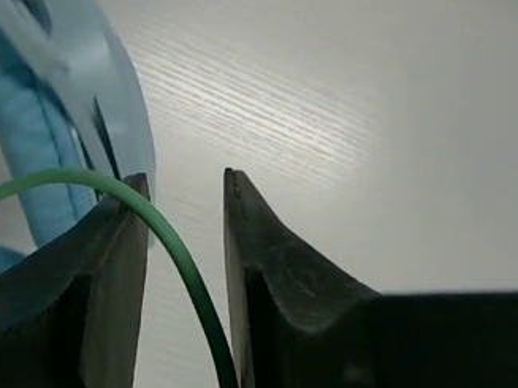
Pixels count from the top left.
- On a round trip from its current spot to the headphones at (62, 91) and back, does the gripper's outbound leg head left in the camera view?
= yes
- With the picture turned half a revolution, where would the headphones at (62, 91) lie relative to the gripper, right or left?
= right
